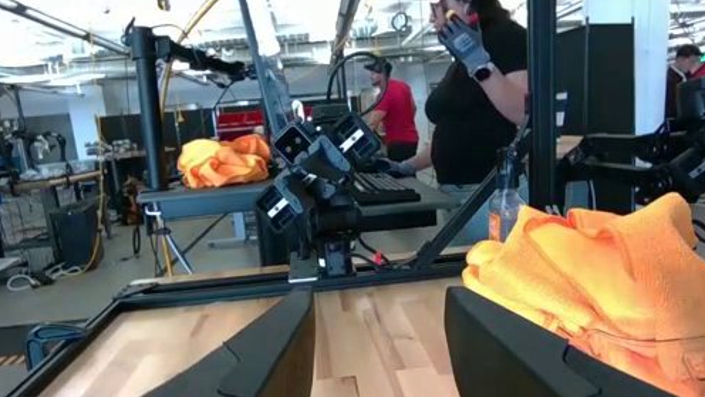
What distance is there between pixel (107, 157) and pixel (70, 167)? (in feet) 1.3 feet
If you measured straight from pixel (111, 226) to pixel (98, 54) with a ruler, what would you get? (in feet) 6.4 feet
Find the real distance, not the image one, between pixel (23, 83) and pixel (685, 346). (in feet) 20.8 feet
